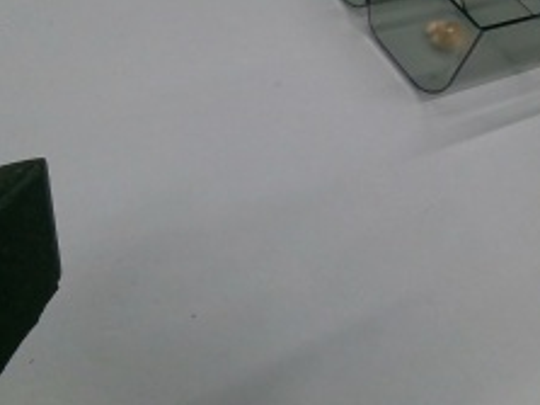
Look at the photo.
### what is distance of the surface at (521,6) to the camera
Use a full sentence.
The distance from the camera to the surface at (521,6) comes out to 258 millimetres.

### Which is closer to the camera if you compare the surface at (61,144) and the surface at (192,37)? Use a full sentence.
Weighing the surface at (61,144) against the surface at (192,37) for camera distance, the nearer is the surface at (61,144).

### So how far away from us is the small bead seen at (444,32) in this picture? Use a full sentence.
The small bead seen at (444,32) appears at a camera distance of 205 millimetres.

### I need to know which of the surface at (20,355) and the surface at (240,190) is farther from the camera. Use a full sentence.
Of the surface at (20,355) and the surface at (240,190), the one with the larger depth is the surface at (240,190).

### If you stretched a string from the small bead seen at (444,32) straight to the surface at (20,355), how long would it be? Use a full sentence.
The 3D distance between the small bead seen at (444,32) and the surface at (20,355) comes to 186 millimetres.

